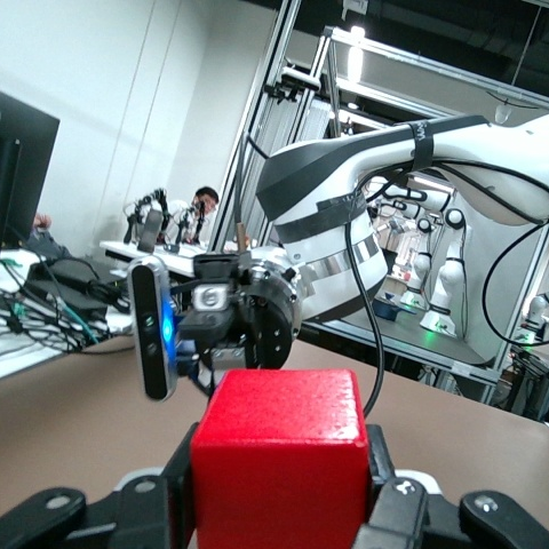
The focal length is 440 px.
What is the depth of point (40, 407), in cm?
61.0
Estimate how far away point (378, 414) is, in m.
1.010
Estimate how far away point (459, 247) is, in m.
2.852
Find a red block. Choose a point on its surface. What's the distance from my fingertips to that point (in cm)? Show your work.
Where the fingertips would meet: at (285, 447), depth ≈ 16.4 cm
Red block: at (280, 443), depth ≈ 12.1 cm
Forward = object depth - fingertip depth = 12.1 - 16.4 = -4.3 cm
Right of the fingertips ≈ 0.1 cm
Down from the fingertips ≈ -1.7 cm
Total distance = sqrt(forward^2 + right^2 + down^2) = sqrt((-4.3)^2 + 0.1^2 + (-1.7)^2) = 4.6 cm
